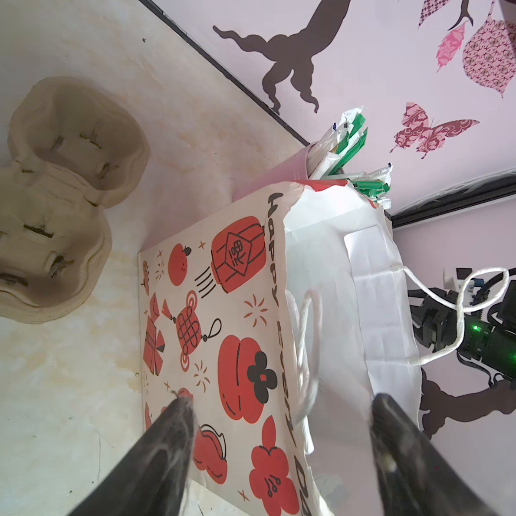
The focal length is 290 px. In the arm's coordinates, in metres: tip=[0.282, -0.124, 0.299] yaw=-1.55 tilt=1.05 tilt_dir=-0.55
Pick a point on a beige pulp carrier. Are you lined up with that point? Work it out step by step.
Beige pulp carrier: at (24, 202)
Going straight down, the gripper lands at: (77, 382)
Gap right in the image ≈ -0.076 m
Gap up in the image ≈ 0.138 m
Image right, in the arm's axes = (cos(yaw), sin(yaw)) = (cos(-1.55), sin(-1.55)) = (0.021, -1.000)
Image up, in the arm's axes = (-sin(yaw), cos(yaw)) = (1.000, 0.021)
Move = gap right × image right + gap up × image up = -0.076 × (0.021, -1.000) + 0.138 × (1.000, 0.021) = (0.136, 0.079) m
Goal = tip + move = (0.282, -0.124) + (0.136, 0.079) = (0.418, -0.045) m
Distance to move = √(0.136² + 0.079²) = 0.157 m
Lined up (within 0.02 m)? 0.157 ≥ 0.02, so no
